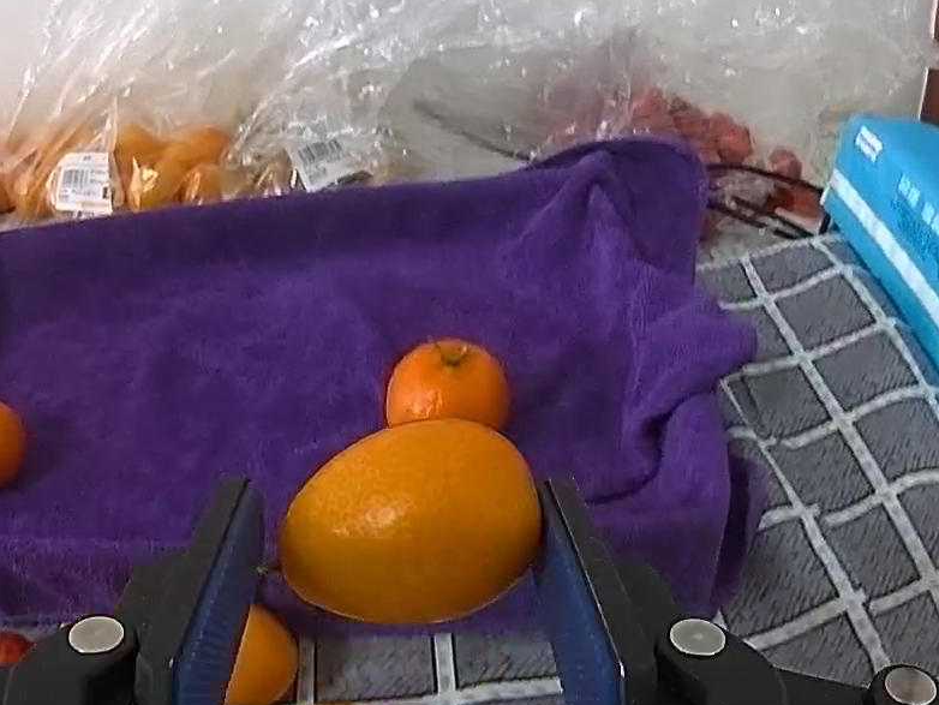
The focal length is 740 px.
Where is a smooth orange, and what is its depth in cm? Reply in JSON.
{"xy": [410, 524], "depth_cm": 10.2}
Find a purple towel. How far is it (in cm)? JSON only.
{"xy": [263, 320], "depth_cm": 33.4}
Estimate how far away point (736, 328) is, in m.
0.230
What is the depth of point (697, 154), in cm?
33.5
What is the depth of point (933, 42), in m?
0.350
